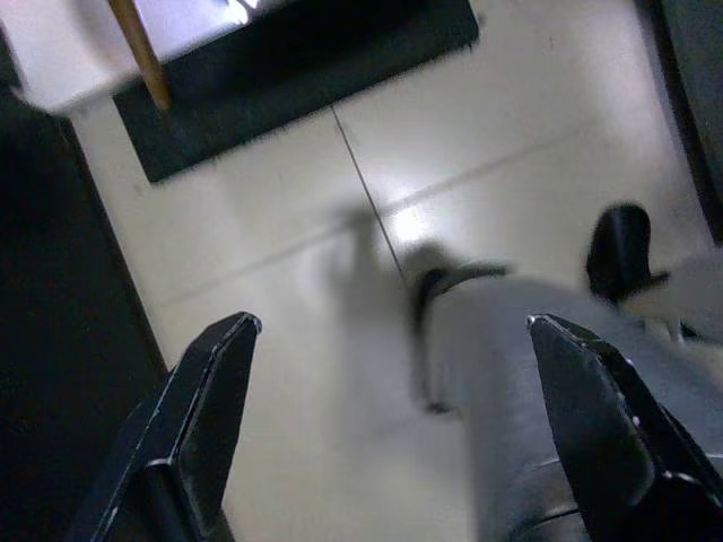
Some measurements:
The distance from the floor seen at (x=339, y=282) to point (x=603, y=278) is 35.3 cm.
The range from the camera to the floor seen at (x=339, y=282) is 64.0 cm.
Measured from the camera, point (x=210, y=184) is 62.7 cm away.
Point (x=638, y=504) is at a depth of 7.0 cm.
Point (x=181, y=443) has a depth from the camera of 6.9 cm.
In this image, the depth of point (x=679, y=58) is roughly 57.8 cm.
